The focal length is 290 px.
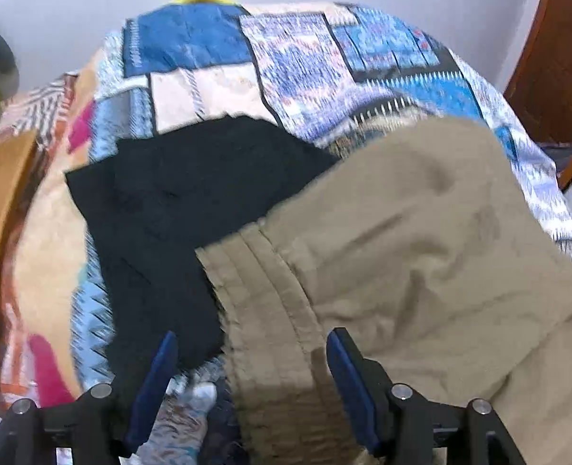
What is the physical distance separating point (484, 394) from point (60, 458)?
0.27m

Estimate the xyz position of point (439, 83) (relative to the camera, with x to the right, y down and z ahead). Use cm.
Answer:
(28.5, -27.5, 43.0)

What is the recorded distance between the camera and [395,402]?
0.07 meters

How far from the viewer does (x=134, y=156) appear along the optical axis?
0.28 metres

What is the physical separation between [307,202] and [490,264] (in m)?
0.13

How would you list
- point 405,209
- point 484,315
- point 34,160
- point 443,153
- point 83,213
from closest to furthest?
1. point 484,315
2. point 405,209
3. point 443,153
4. point 83,213
5. point 34,160

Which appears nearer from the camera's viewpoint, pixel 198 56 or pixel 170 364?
pixel 170 364

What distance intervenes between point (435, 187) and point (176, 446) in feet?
0.76

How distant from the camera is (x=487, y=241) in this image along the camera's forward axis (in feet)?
0.46

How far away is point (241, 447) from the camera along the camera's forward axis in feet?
0.41

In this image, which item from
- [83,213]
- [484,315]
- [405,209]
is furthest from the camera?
[83,213]

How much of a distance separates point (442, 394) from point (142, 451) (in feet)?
0.56

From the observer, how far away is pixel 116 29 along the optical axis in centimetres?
38.8

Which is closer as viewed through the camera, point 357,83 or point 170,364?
point 170,364

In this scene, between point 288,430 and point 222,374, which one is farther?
point 222,374

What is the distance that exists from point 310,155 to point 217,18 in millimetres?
353

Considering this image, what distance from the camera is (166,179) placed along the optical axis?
27.3 cm

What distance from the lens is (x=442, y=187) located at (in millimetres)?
175

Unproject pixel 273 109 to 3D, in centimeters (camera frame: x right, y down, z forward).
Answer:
(-1.3, -17.5, 38.9)

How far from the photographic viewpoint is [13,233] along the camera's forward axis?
271mm

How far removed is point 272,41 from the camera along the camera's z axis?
43.1cm

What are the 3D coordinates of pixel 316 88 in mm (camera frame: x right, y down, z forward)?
(51, -224, 415)

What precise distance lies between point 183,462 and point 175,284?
13.0cm
